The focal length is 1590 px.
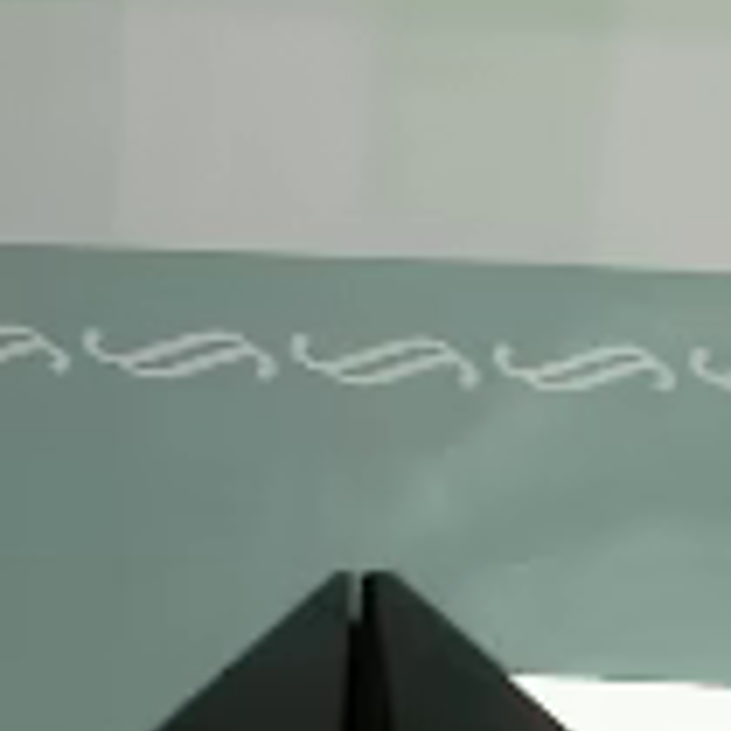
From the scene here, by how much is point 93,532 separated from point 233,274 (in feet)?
0.193

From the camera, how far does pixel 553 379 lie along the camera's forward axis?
29.9 cm

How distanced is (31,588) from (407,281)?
0.308 feet

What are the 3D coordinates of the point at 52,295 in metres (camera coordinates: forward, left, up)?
(0.282, 0.056, 0.012)

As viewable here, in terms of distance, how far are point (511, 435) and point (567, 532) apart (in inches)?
0.98

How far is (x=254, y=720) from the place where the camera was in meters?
0.149

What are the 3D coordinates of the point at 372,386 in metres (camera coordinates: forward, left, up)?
(0.296, -0.001, -0.004)

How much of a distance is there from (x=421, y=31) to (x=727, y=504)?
0.113m

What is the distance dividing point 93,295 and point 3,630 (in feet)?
0.238

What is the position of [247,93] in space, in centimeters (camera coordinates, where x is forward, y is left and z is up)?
(27.2, 2.0, 4.7)

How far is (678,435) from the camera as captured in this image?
12.08 inches

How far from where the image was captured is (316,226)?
0.283 metres

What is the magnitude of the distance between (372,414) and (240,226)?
0.146 feet

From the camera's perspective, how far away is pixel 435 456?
0.303 meters

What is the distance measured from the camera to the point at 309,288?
0.940 feet

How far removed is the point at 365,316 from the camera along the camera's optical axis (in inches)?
11.40

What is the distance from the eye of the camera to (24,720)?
0.319m

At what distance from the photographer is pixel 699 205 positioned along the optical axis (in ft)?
0.949
